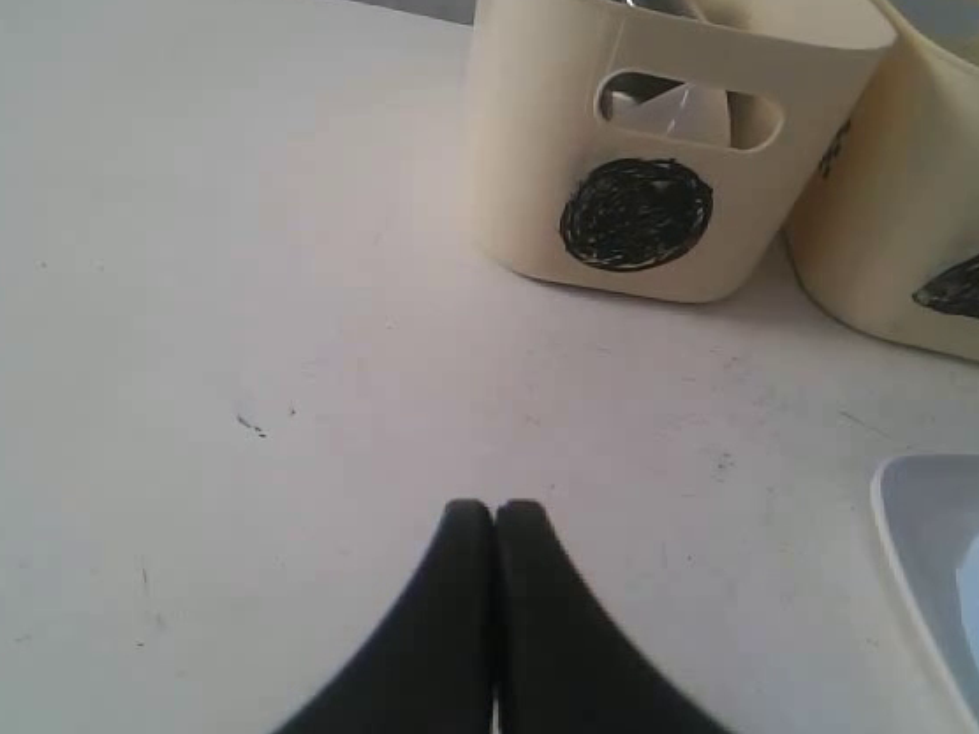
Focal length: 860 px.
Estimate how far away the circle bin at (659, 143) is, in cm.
37.1
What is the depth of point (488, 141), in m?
0.387
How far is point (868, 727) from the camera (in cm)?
26.7
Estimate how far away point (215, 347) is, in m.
0.337
